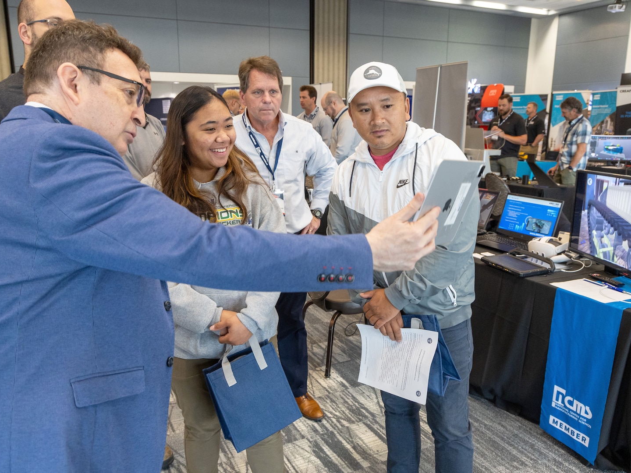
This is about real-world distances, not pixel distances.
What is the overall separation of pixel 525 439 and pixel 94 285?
2180mm

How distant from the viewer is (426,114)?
184 inches

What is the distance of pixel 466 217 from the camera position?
1.53m

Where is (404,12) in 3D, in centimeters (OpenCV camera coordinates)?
(202, -509, 1084)

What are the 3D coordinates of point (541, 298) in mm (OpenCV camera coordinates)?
(1046, 285, 2233)

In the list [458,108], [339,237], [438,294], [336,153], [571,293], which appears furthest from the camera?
[336,153]

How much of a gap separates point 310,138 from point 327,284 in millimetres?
2013

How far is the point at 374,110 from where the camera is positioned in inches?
63.3

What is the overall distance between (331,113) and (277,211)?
5424 mm

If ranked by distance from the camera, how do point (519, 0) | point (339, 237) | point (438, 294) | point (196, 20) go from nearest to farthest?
point (339, 237), point (438, 294), point (196, 20), point (519, 0)

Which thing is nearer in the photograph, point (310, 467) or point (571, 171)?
point (310, 467)

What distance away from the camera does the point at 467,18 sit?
11556 mm

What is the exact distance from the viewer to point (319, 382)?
9.29ft

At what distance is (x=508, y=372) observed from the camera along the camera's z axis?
7.94 ft

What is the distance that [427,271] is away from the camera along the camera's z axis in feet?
4.91

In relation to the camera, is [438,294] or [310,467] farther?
[310,467]

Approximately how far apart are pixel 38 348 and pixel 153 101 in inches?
331

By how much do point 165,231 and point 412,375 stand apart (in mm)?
1151

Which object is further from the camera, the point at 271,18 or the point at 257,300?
the point at 271,18

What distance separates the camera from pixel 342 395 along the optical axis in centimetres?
268

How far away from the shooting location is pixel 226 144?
1.65m

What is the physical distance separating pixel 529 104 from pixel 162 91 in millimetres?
6913

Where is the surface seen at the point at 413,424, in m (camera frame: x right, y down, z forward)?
(0.35, 0.68, 1.72)
